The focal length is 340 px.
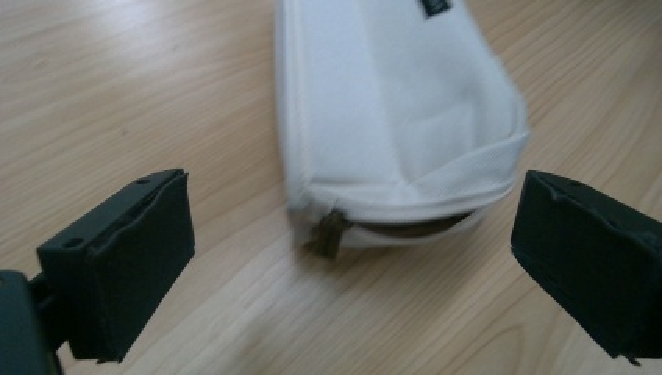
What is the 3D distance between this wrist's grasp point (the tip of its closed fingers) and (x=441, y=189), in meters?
0.034

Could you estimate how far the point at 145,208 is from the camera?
7.2 centimetres

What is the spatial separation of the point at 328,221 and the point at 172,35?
20.2cm

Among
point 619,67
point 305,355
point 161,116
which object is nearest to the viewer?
point 305,355

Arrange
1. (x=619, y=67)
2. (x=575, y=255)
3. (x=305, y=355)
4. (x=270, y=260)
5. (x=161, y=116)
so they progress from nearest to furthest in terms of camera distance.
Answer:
(x=575, y=255)
(x=305, y=355)
(x=270, y=260)
(x=161, y=116)
(x=619, y=67)

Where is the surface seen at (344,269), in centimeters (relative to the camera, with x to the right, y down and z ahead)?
(0.6, 3.7, 15.3)

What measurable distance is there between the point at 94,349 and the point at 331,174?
0.294ft

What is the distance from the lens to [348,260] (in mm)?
155

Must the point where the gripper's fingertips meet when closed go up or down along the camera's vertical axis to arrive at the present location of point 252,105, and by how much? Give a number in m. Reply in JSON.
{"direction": "up", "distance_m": 0.052}

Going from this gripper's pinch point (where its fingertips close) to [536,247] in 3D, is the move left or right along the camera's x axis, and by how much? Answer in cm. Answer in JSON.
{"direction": "right", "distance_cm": 4.1}

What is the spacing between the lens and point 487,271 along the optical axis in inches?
6.10

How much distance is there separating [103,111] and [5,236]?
0.269ft

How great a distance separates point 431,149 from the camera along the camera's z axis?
0.137m

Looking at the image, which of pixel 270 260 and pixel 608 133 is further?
pixel 608 133

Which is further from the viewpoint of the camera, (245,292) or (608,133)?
(608,133)

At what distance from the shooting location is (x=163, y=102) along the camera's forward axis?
205mm

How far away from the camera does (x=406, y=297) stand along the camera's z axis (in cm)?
14.7

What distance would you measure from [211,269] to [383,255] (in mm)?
78

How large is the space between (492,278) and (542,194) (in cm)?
8.5

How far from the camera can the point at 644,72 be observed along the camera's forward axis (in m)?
0.240

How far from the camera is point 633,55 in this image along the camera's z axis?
9.90 inches

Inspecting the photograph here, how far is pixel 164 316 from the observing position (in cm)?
14.0

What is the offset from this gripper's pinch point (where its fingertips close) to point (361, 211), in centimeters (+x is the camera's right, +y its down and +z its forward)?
(0.1, 0.7, 1.2)

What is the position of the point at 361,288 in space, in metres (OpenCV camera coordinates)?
(0.013, 0.044, 0.149)

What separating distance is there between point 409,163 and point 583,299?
0.076 m

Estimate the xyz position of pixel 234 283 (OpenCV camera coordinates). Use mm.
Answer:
(-42, 42, 148)

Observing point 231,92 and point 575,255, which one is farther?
point 231,92
